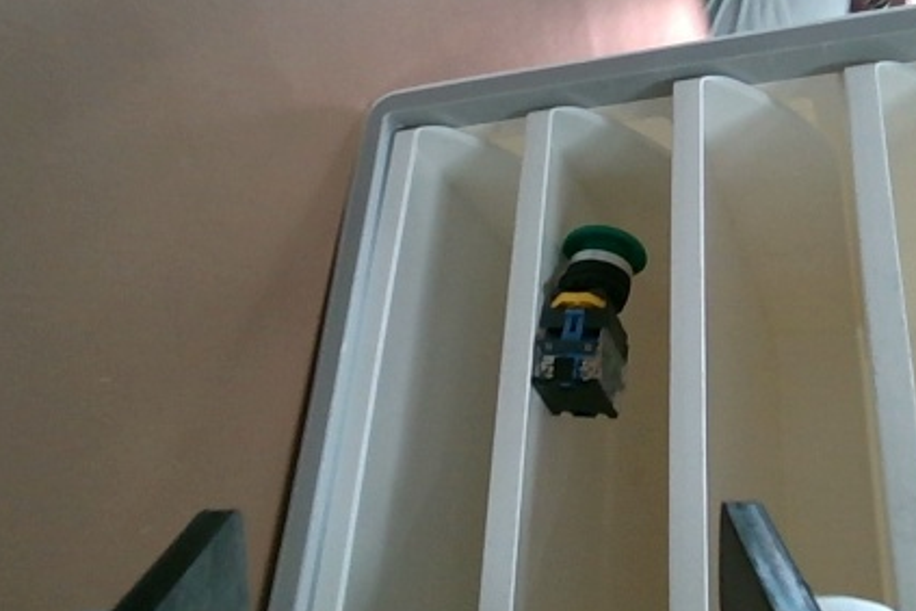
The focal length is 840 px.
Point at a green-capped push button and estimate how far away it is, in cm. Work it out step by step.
Location: (587, 319)
Opposite edges: (569, 413), (604, 226)
Size in pixels = √((604 - 569)² + (413 - 226)²) = 190 px
Real size ≈ 8.3 cm
Depth = focal length × real size / size in pixels = 840 × 8.3 / 190 = 36.7 cm
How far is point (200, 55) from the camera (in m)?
0.293
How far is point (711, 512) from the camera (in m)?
0.274
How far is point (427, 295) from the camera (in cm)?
36.4
